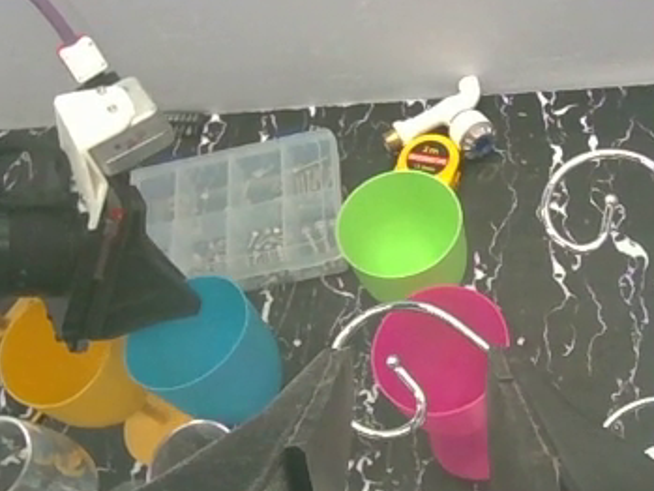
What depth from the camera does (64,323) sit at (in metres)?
0.475

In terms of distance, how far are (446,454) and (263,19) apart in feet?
1.371

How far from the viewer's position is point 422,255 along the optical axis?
1.887 ft

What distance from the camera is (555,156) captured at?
2.363 feet

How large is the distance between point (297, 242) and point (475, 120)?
194 millimetres

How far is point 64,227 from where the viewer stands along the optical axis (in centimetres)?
46.3

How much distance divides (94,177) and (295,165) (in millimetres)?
326

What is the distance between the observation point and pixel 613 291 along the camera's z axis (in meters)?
0.640

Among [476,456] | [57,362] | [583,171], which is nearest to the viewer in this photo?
[476,456]

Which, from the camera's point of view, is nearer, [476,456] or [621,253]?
[476,456]

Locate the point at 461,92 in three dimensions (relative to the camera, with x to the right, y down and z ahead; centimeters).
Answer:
(12.9, -14.5, 76.5)

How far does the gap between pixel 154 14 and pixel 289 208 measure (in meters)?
0.215

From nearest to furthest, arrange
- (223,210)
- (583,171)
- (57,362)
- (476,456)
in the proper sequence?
1. (476,456)
2. (57,362)
3. (583,171)
4. (223,210)

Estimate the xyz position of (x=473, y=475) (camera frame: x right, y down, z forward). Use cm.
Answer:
(10.9, 17.1, 59.3)

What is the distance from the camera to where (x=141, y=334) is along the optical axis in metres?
0.540

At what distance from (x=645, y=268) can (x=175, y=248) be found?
16.04 inches

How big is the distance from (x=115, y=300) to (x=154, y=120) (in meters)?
0.120

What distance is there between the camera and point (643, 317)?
2.040 ft

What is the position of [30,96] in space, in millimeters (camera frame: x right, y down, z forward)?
(-304, -154, 889)

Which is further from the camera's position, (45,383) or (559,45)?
(559,45)

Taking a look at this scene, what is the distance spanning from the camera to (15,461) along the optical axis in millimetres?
551

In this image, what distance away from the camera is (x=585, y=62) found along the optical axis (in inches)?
28.80
